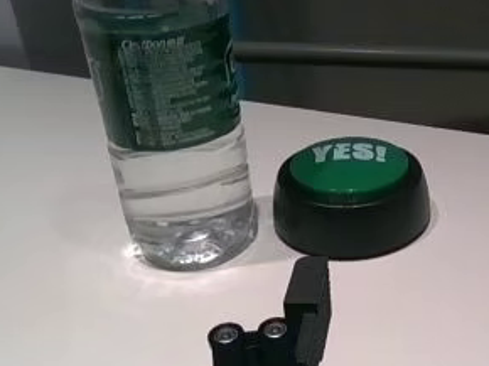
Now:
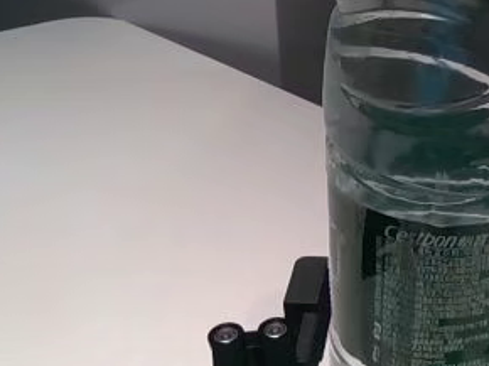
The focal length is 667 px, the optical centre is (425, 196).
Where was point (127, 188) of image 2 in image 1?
out of view
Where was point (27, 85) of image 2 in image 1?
out of view
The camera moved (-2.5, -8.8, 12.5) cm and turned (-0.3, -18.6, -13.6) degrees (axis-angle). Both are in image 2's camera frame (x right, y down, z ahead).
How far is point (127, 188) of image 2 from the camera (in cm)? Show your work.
Match in image 1: out of view, so can't triangulate
Depth ≈ 39.6 cm
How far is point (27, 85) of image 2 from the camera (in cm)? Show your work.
Match in image 1: out of view, so can't triangulate
Depth ≈ 52.4 cm
